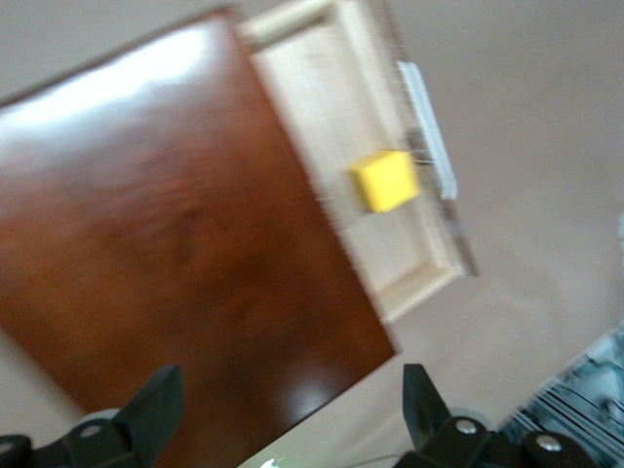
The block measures 7.1 cm across.
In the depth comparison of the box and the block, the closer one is the box.
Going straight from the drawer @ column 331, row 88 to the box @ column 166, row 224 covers 22.9 cm.
